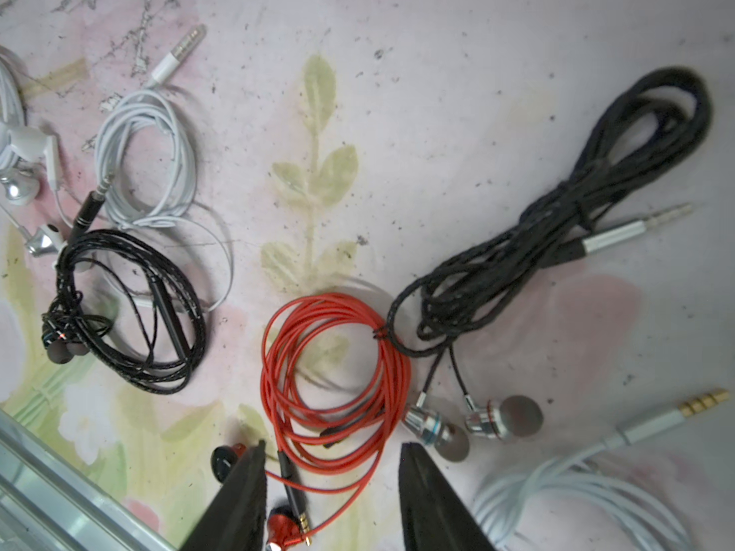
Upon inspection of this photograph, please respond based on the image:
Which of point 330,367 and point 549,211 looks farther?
point 330,367

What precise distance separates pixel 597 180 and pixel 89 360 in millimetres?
233

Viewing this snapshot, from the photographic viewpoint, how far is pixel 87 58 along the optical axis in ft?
0.472

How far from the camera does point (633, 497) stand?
11.8 centimetres

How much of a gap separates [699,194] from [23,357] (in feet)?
1.022

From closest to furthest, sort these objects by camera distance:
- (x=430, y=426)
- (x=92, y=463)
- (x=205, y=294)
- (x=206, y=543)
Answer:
(x=206, y=543) < (x=430, y=426) < (x=205, y=294) < (x=92, y=463)

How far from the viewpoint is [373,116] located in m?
0.122

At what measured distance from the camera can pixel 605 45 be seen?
10.7 centimetres

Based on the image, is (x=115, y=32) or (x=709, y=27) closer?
(x=709, y=27)

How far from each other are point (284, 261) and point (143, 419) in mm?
114

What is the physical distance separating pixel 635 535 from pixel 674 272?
78mm

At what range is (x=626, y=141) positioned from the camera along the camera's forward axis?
0.355 feet

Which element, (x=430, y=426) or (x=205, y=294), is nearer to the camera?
(x=430, y=426)

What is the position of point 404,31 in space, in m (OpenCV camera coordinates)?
(0.012, -0.078, 0.117)

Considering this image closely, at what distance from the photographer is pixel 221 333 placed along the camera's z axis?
14.6 cm

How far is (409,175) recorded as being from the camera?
0.400 feet

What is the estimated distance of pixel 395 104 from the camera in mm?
120

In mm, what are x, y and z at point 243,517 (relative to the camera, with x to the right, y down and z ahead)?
(-27, 48, 70)

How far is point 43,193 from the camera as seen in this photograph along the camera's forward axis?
0.524 ft

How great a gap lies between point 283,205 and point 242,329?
5.4 centimetres

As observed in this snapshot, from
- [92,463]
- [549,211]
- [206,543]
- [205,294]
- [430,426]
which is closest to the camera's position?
[206,543]

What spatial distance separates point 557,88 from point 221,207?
0.127 metres

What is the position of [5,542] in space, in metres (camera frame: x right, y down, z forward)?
(-0.233, 0.161, 0.193)
